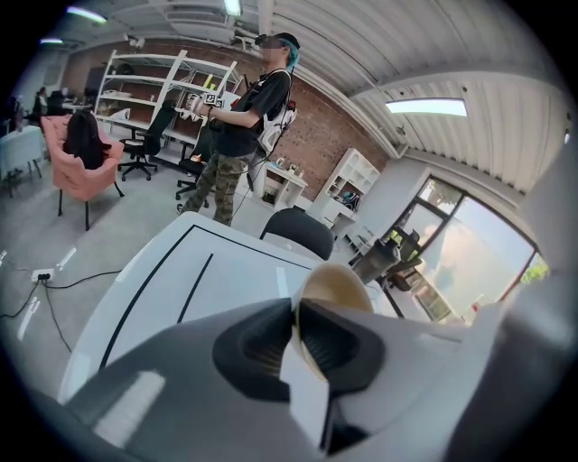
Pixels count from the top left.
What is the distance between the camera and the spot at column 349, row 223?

3330 millimetres.

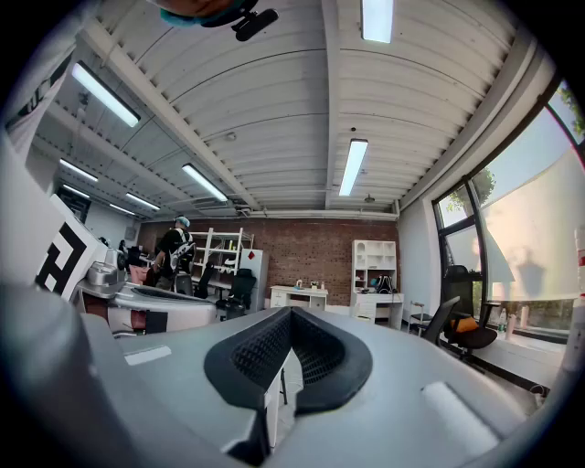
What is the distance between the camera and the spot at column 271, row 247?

3651 millimetres.

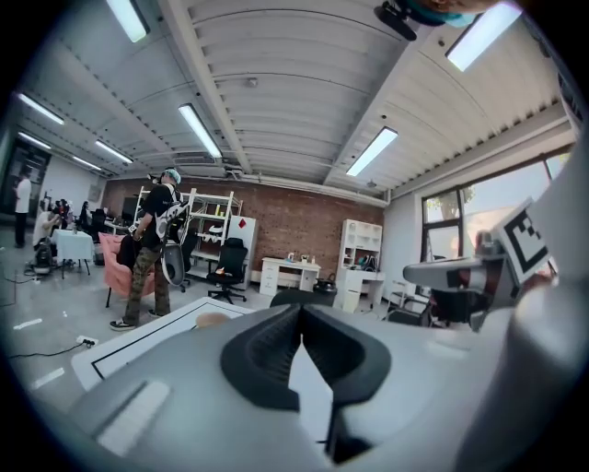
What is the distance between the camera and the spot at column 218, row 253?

3069 millimetres.

